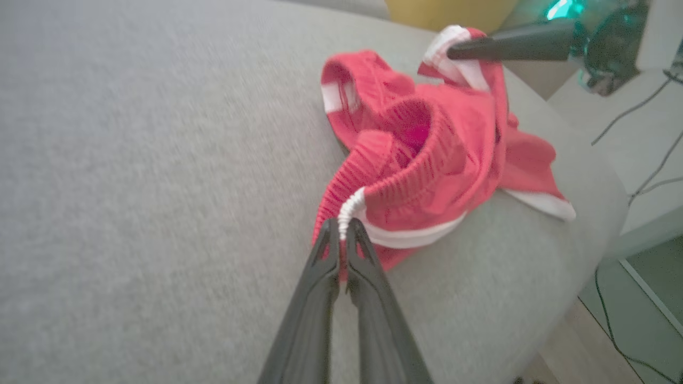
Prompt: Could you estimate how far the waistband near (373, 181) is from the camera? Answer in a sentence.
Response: The waistband near (373, 181) sits 114 millimetres from the camera.

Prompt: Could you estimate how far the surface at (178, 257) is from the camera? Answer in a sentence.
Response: The surface at (178, 257) sits 117 millimetres from the camera.

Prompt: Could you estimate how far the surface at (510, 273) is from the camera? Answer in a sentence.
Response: The surface at (510, 273) sits 211 millimetres from the camera.

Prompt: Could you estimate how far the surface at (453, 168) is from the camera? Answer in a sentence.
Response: The surface at (453, 168) sits 125 millimetres from the camera.

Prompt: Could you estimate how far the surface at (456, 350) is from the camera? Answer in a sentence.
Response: The surface at (456, 350) sits 159 millimetres from the camera.

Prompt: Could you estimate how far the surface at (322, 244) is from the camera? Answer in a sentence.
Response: The surface at (322, 244) sits 89 millimetres from the camera.

